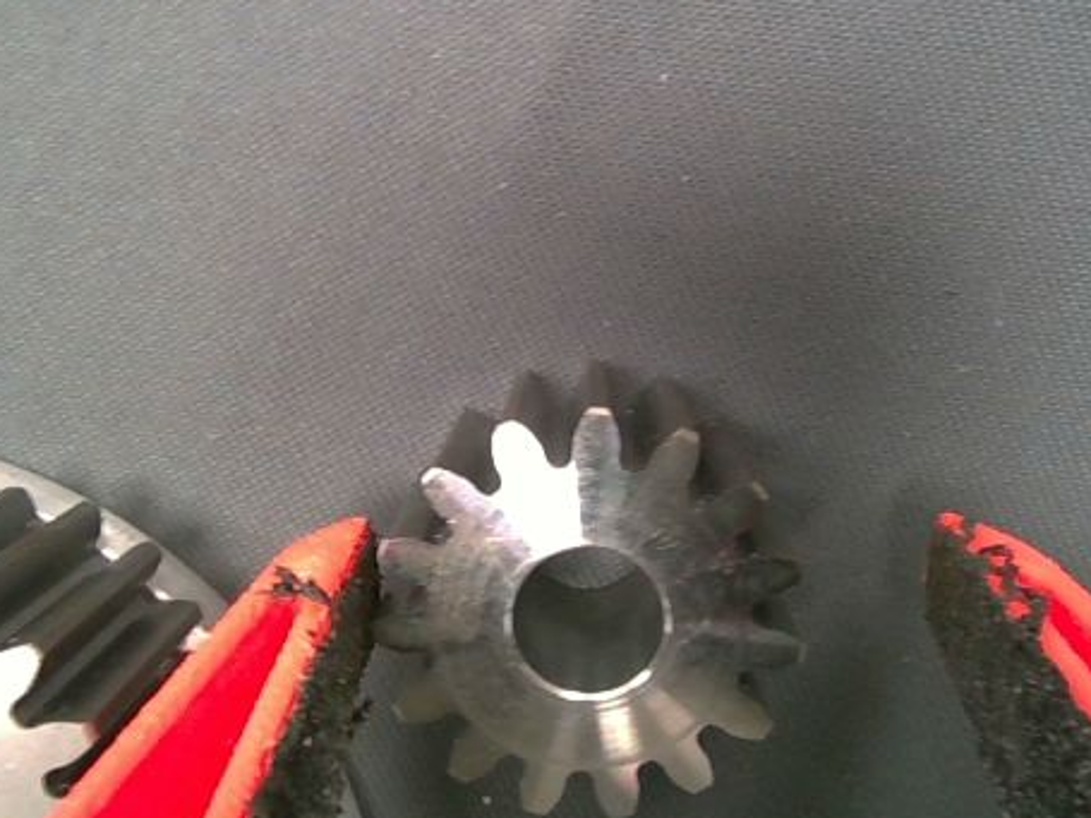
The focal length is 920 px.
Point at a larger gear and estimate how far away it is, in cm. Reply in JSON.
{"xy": [579, 598], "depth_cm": 11.1}
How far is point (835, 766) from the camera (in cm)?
12.0
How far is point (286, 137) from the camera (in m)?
0.108
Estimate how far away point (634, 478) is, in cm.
8.8
